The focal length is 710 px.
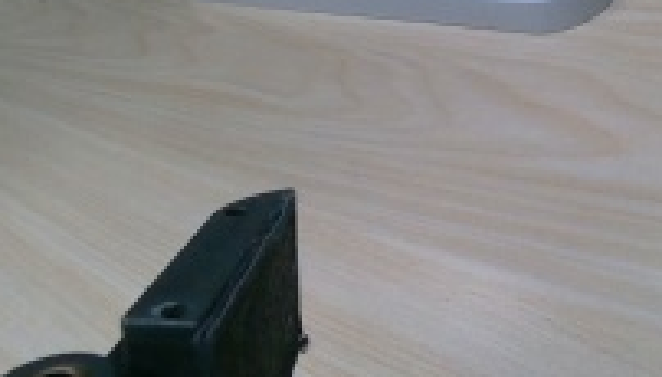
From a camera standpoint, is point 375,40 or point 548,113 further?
point 375,40

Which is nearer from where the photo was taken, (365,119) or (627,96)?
(627,96)

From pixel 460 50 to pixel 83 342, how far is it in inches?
5.98

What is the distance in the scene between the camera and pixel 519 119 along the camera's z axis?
0.207 m

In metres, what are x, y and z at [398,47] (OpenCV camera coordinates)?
(0.025, -0.052, 0.262)

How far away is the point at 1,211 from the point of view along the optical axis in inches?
11.81

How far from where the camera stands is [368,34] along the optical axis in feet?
0.910

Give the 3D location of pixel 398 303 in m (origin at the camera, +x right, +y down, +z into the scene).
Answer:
(0.017, 0.029, 0.180)

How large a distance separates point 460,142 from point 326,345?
7.3 cm

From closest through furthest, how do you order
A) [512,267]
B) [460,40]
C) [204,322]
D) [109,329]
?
[204,322] → [512,267] → [109,329] → [460,40]

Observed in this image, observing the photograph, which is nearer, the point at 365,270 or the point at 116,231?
the point at 365,270

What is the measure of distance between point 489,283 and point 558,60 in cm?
8.6

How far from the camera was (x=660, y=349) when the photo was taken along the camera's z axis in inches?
5.50

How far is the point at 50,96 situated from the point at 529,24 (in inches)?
9.22

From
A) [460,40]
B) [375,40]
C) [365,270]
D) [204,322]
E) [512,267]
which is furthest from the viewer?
[375,40]

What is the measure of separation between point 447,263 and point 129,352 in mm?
121

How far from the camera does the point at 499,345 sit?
15.8cm

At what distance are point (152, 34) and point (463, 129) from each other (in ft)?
0.660

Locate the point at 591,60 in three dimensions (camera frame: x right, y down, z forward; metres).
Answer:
(0.080, -0.040, 0.211)

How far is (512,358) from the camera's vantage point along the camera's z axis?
15.4 cm

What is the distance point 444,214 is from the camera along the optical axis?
194mm

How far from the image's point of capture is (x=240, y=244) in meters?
0.086

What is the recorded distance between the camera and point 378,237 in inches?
7.85
